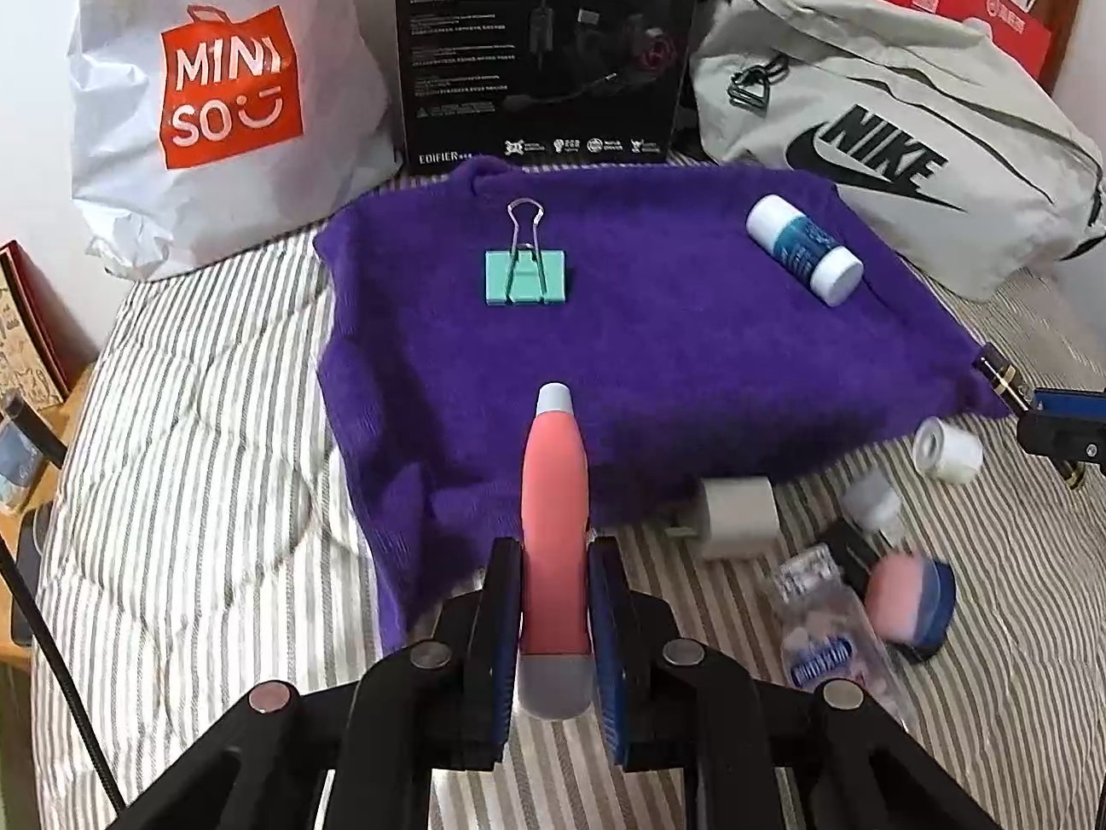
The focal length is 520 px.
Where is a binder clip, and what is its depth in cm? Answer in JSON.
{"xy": [525, 276], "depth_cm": 26.9}
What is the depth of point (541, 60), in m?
0.305
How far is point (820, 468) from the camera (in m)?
0.225
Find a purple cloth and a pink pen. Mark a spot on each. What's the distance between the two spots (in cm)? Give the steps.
Purple cloth: at (645, 304), depth ≈ 27.8 cm
Pink pen: at (555, 510), depth ≈ 12.3 cm
Offset across the image ≈ 9.8 cm
Depth offset = 27.8 - 12.3 = 15.5 cm
Total distance = √(offset across the image² + depth offset²) = √(9.8² + 15.5²) = 18.3 cm
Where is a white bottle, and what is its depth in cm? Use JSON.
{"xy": [802, 246], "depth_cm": 28.1}
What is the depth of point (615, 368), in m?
0.251
